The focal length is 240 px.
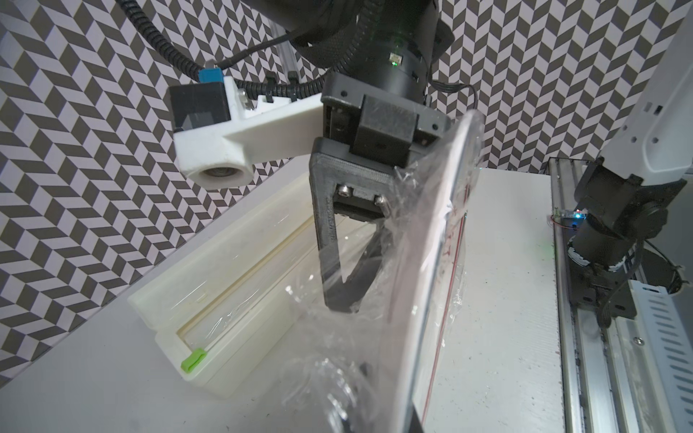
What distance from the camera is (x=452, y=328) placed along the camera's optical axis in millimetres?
323

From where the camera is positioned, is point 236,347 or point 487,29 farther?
point 487,29

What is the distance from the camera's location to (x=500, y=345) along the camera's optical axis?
0.30m

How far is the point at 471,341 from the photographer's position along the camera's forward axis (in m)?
0.31

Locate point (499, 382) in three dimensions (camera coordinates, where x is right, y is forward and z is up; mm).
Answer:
(163, 275, -170)

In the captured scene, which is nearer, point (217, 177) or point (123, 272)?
point (217, 177)

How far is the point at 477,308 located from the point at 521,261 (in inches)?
4.42

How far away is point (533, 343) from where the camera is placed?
298 mm

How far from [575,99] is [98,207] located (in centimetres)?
98.3

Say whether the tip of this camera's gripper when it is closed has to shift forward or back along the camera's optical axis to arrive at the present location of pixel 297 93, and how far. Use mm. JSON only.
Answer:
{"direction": "forward", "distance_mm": 44}

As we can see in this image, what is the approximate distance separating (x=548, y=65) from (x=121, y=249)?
3.107 feet

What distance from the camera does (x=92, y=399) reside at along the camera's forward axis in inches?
12.38

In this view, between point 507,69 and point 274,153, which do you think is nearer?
point 274,153

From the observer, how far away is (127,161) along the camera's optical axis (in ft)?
1.52

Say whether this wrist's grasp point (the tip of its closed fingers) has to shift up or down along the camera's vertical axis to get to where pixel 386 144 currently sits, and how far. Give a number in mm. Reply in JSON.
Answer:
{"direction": "up", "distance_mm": 82}

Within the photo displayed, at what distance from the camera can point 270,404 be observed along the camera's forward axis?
283 mm

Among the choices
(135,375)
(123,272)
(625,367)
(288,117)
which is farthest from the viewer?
(123,272)

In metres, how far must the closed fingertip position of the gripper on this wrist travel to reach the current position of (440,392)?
0.24

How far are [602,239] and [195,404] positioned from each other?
53.3 centimetres

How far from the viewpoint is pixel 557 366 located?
11.02 inches

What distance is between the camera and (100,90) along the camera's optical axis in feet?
1.36

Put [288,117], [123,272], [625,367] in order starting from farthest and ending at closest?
[123,272]
[625,367]
[288,117]

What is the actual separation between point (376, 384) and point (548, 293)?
380 millimetres

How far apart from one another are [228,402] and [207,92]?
12.68 inches

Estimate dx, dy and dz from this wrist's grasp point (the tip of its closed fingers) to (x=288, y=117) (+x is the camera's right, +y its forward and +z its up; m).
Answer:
(-0.034, 0.026, 0.100)

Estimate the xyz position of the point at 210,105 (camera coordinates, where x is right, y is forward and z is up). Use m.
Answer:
(-0.072, 0.121, 0.055)

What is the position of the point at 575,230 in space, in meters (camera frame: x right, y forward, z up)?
(0.350, 0.386, -0.010)
